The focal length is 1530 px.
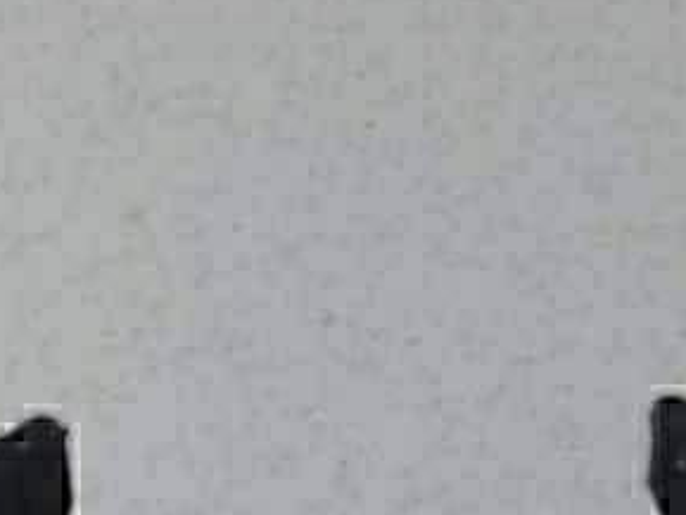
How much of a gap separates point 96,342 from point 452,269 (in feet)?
0.343

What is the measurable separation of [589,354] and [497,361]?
0.025m

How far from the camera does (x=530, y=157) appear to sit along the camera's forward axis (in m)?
0.449

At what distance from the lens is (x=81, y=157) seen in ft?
1.583

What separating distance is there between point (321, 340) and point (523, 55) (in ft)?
0.370

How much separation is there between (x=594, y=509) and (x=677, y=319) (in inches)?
2.36

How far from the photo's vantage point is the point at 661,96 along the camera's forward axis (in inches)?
17.80

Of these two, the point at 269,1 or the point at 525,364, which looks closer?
the point at 525,364

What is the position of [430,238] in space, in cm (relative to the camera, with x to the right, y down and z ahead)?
(2.5, -0.5, 44.1)

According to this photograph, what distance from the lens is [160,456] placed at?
42.0 cm

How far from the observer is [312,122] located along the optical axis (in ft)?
1.549

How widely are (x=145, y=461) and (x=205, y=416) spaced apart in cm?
2.0

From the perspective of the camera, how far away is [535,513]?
1.277ft

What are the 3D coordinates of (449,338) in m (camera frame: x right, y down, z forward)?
(0.030, 0.022, 0.422)

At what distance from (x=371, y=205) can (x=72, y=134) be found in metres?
0.103

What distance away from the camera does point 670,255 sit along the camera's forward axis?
0.422 m

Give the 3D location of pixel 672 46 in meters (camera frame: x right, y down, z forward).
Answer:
(0.100, -0.064, 0.461)

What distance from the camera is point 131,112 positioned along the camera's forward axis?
0.488 meters

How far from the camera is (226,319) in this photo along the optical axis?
0.440 meters
